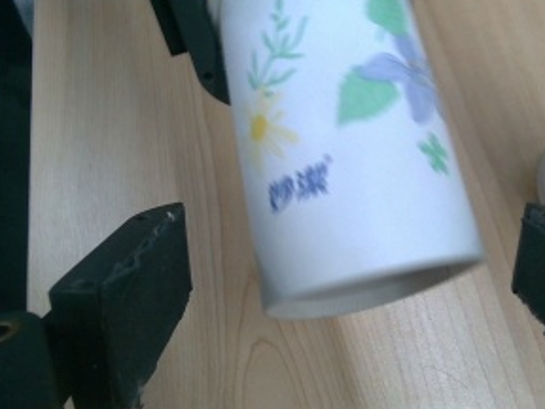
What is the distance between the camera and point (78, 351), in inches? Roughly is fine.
Maybe 3 in.
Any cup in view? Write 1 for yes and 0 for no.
1
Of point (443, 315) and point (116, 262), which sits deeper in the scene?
Point (443, 315) sits farther back.
